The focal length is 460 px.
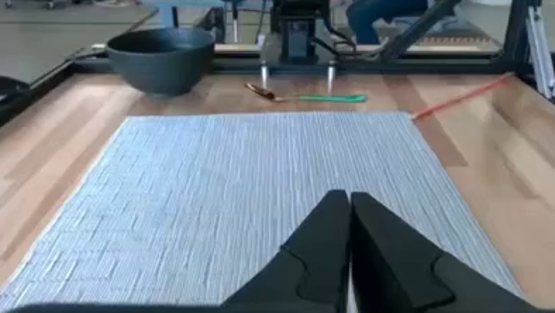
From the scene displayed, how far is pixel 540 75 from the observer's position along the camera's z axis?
2.160 ft

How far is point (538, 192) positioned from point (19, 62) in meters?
3.71

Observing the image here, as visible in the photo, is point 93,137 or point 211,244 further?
point 93,137

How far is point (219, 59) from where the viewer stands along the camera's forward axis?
30.51 inches

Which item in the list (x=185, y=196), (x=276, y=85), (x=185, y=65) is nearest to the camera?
(x=185, y=196)

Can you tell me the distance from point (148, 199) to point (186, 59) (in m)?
0.26

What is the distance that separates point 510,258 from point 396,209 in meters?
0.10

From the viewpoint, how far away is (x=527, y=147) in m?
0.51

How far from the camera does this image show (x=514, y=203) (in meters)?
0.41

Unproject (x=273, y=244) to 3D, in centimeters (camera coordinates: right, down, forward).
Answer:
(-0.2, 7.1, 37.2)

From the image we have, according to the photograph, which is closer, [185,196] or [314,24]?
[185,196]

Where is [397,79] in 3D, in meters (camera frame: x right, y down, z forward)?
(0.196, -0.124, 0.722)

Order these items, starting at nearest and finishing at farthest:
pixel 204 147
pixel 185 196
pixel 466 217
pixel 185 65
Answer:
pixel 466 217 < pixel 185 196 < pixel 204 147 < pixel 185 65

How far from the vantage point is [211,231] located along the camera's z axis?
38.8 centimetres

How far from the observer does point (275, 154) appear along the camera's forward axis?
1.669 ft

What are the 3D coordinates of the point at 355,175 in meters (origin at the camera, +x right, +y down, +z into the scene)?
(0.080, 0.019, 0.463)

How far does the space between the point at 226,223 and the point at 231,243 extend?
2.9cm

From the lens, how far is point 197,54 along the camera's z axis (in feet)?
2.11

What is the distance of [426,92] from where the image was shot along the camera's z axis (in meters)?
0.67

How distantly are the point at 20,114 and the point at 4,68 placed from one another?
3.16 m

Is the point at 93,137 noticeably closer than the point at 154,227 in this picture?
No

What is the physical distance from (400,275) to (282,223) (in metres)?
0.33

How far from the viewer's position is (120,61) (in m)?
0.62
